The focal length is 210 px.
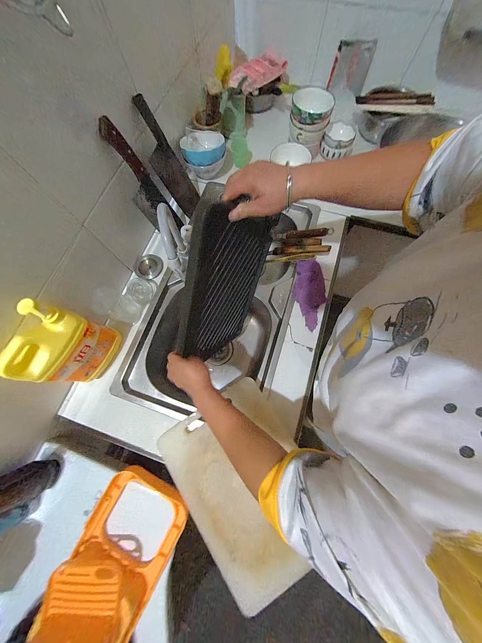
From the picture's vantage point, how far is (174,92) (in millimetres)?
786

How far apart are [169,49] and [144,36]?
0.072 meters

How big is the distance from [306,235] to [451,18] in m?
0.646

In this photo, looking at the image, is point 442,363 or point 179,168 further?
point 179,168

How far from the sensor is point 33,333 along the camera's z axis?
14.92 inches

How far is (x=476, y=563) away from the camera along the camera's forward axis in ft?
0.398

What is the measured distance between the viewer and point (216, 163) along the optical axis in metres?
0.672

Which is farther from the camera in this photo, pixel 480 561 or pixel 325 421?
pixel 325 421

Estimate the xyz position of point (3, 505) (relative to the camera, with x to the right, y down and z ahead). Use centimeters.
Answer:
(-47.4, 36.6, 41.6)

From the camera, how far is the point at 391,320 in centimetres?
23.9

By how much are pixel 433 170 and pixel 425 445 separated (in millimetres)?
334

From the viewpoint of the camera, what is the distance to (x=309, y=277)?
1.987 feet

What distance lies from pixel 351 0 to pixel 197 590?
190.0 centimetres

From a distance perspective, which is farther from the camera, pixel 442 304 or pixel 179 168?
pixel 179 168

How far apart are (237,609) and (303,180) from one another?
83.6cm

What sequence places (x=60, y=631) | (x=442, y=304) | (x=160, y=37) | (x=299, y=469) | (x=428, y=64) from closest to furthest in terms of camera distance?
(x=442, y=304)
(x=299, y=469)
(x=60, y=631)
(x=160, y=37)
(x=428, y=64)

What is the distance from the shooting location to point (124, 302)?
1.953 ft

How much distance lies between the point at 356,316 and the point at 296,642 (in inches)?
25.06

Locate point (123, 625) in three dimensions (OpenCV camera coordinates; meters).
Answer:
(-0.231, 0.599, 0.412)

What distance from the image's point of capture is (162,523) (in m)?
0.515

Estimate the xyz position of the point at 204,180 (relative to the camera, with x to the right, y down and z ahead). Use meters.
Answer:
(-0.130, -0.506, 0.747)

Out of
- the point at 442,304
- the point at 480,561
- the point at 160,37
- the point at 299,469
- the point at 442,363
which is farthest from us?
the point at 160,37

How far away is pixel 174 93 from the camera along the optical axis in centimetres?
79.3
